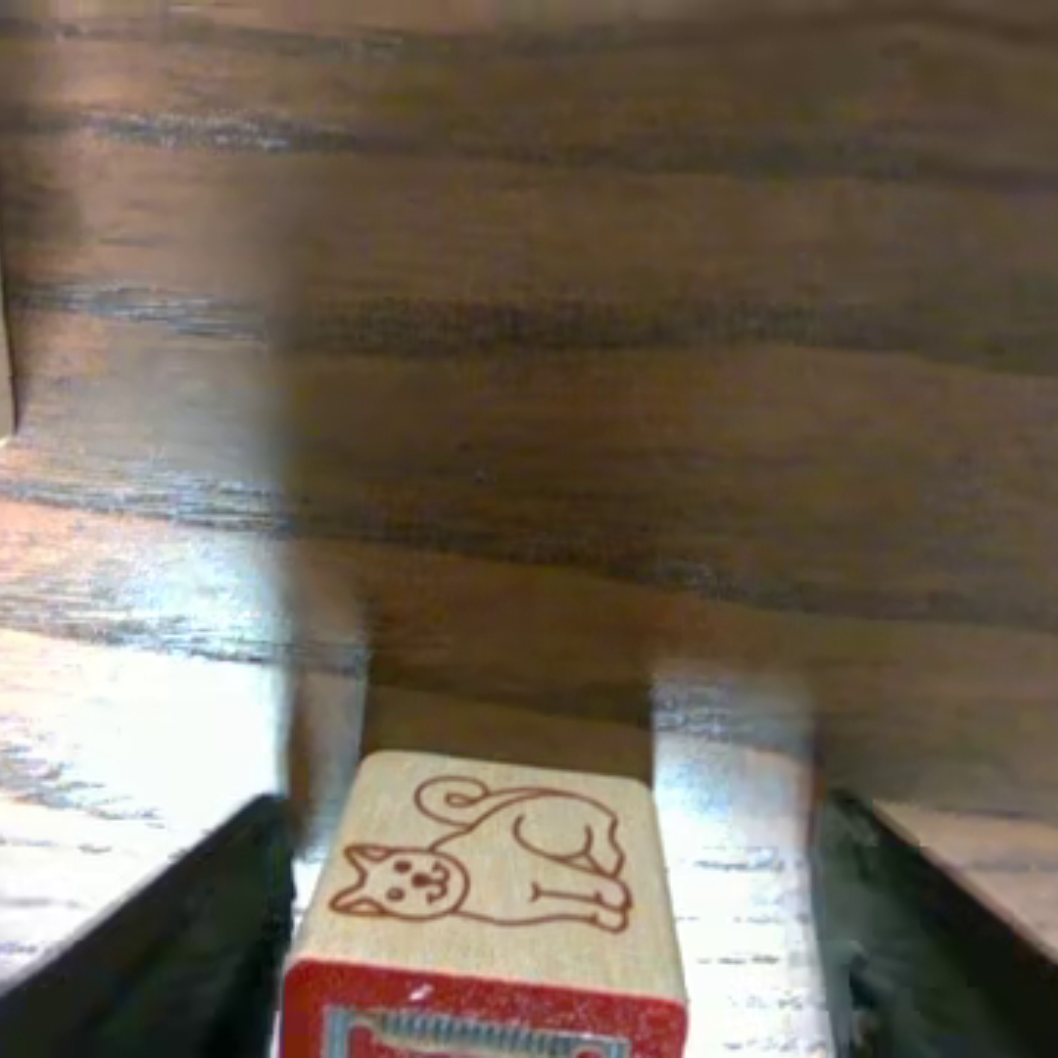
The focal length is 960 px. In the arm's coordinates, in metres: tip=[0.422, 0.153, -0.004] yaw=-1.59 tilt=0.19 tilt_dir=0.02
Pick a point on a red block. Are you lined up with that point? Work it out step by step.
Red block: pixel (495, 880)
Where the gripper would land: (533, 846)
Offset right in the picture ≈ -0.003 m
Offset up in the picture ≈ 0.009 m, ignoring height (the point only appears below the landing spot because of the viewpoint)
Picture right, in the arm's axes = (cos(yaw), sin(yaw)) = (cos(-1.59), sin(-1.59)) = (-0.019, -1.000)
Picture up, in the arm's axes = (-sin(yaw), cos(yaw)) = (1.000, -0.019)
Move = offset right × picture right + offset up × picture up = -0.003 × (-0.019, -1.000) + 0.009 × (1.000, -0.019) = (0.009, 0.003) m
Target = tip + move = (0.422, 0.153) + (0.009, 0.003) = (0.431, 0.156) m
Length of the move = √(0.009² + 0.003²) = 0.009 m
Lined up (within 0.02 m)? 0.009 < 0.02, so yes
